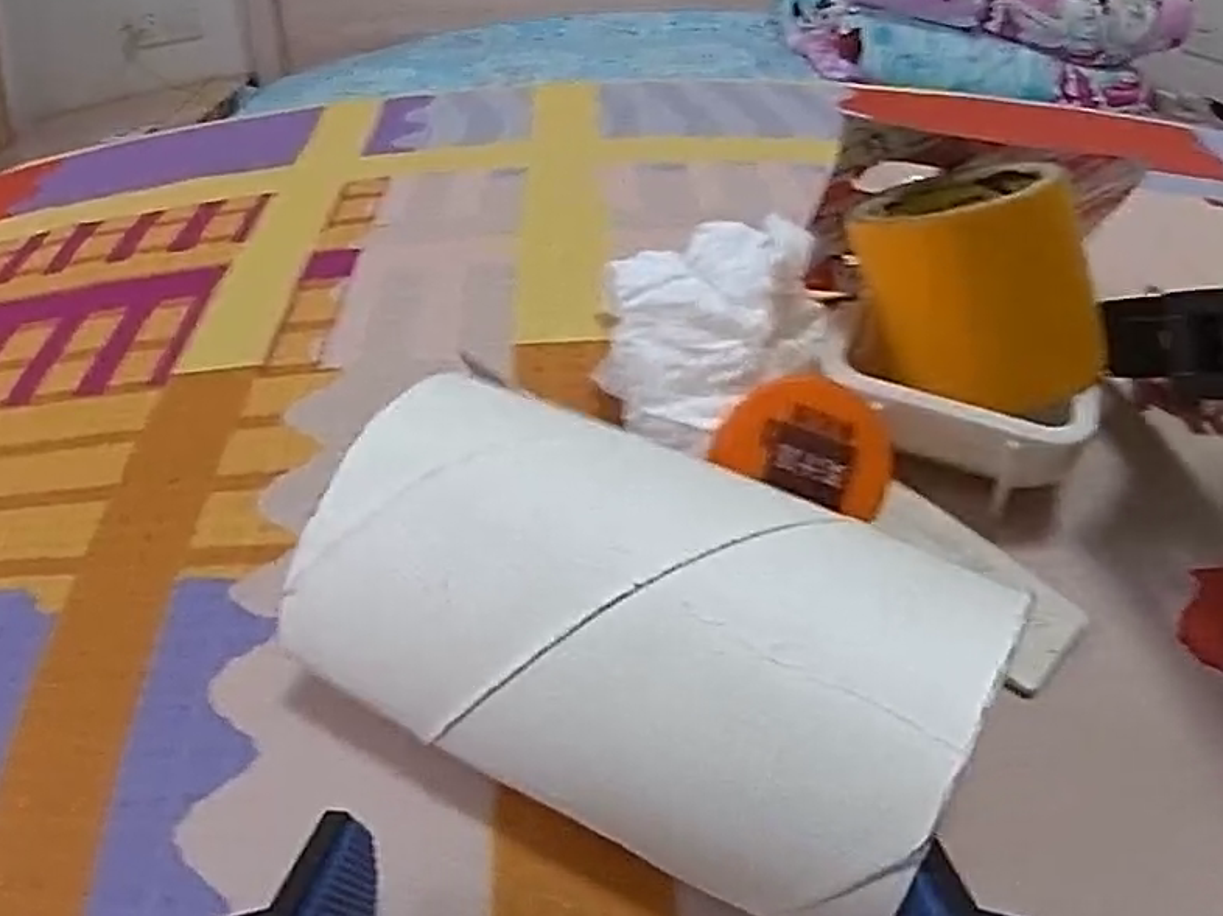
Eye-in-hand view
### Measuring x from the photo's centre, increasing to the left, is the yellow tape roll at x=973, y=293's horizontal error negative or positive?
negative

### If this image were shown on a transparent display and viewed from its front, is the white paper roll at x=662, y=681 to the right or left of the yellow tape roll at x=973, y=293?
left

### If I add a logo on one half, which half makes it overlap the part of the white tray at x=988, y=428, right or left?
right

